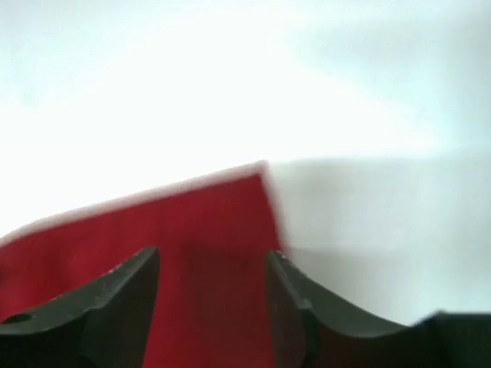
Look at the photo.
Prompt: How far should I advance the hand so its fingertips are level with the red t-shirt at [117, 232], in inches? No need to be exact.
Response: Close to 1 inch.

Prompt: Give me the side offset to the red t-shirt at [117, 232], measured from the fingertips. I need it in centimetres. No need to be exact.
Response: 5 centimetres to the left, more or less.

